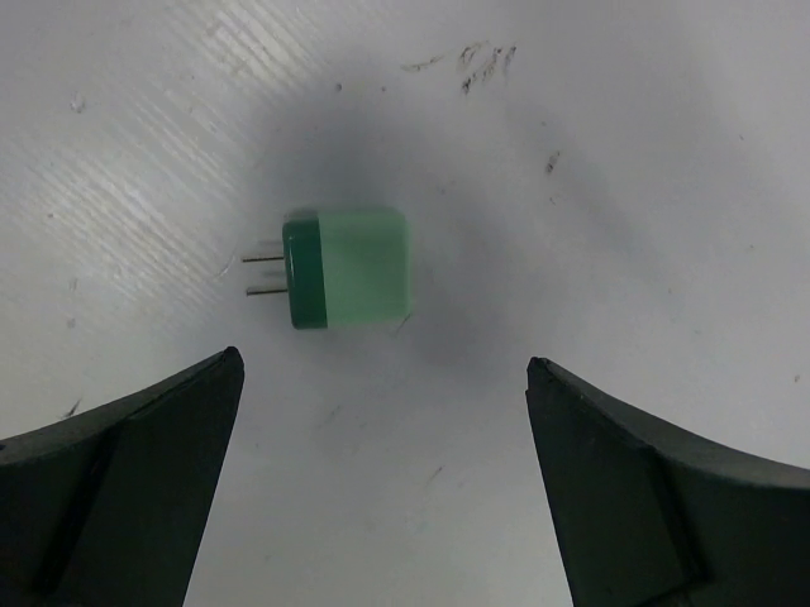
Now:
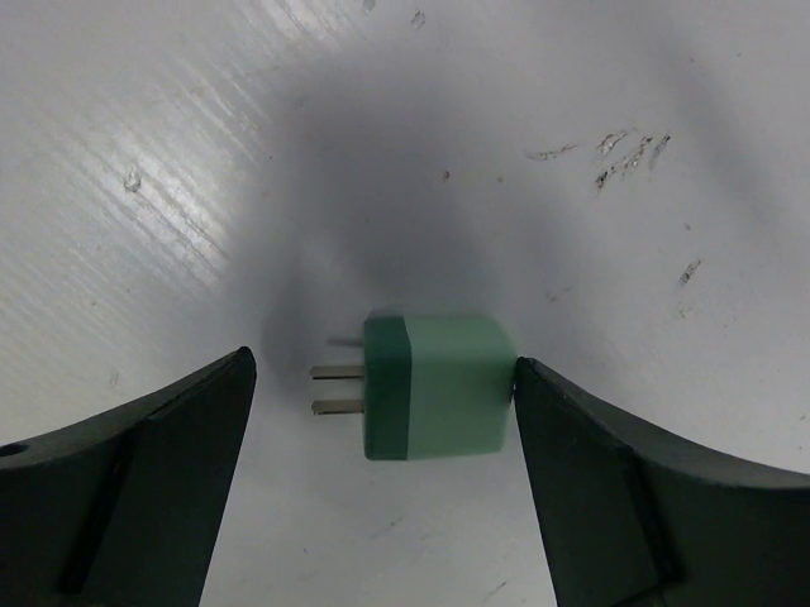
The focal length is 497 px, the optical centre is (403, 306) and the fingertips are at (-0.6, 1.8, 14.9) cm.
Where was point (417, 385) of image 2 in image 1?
[328, 262]
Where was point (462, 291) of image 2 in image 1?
[366, 187]
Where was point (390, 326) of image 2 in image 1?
[306, 222]
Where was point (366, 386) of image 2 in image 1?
[288, 270]
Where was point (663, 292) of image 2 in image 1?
[533, 181]
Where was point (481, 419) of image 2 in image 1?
[387, 285]
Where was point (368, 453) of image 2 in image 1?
[295, 324]
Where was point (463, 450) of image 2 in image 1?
[375, 312]
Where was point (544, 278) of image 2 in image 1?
[433, 174]
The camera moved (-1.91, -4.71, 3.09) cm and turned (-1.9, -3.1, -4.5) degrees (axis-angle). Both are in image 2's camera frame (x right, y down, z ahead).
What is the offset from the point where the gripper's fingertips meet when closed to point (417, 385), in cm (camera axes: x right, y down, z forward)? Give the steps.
In image 1: (328, 262)
Lens distortion: small
Corrected for the turn = (328, 262) rotated by (1.9, 3.1, 4.5) degrees = (359, 241)
Parallax in y = 241 - 385 = -144 px
Pixels from centre = 241 - 306 = -65 px
Depth = (focal length * move down - pixels from centre * move ahead) / parallax = (497 * (-4.71) - (-65) * 3.09) / (-144) = (-2340.87 - (-200.85)) / (-144) = -2140.02 / (-144) = 14.9 cm
Right of the camera = (x - centre x) * depth / focal length = (417 - 403) * 14.9 / 497 = 0.4 cm
Down from the camera = (y - centre y) * depth / focal length = (385 - 306) * 14.9 / 497 = 2.4 cm
From the fingertips = (right, down, depth) - fingertips = (0.4, 2.4, 14.9) - (-0.6, 1.8, 14.9) = (1.0, 0.6, 0.0) cm
Between the fingers? yes
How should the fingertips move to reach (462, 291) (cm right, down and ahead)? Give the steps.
In image 1: (366, 187)
Lens distortion: small
Corrected for the turn = (366, 187) rotated by (1.9, 3.1, 4.5) degrees = (403, 168)
Parallax in y = 168 - 291 = -123 px
Pixels from centre = 168 - 306 = -138 px
Depth = (focal length * move down - pixels from centre * move ahead) / parallax = (497 * (-4.71) - (-138) * 3.09) / (-123) = (-2340.87 - (-426.42)) / (-123) = -1914.45 / (-123) = 15.6 cm
Right of the camera = (x - centre x) * depth / focal length = (462 - 403) * 15.6 / 497 = 1.9 cm
Down from the camera = (y - centre y) * depth / focal length = (291 - 306) * 15.6 / 497 = -0.5 cm
From the fingertips = (right, down, depth) - fingertips = (1.9, -0.5, 15.6) - (-0.6, 1.8, 14.9) = (2.5, -2.3, 0.7) cm
Between the fingers? no
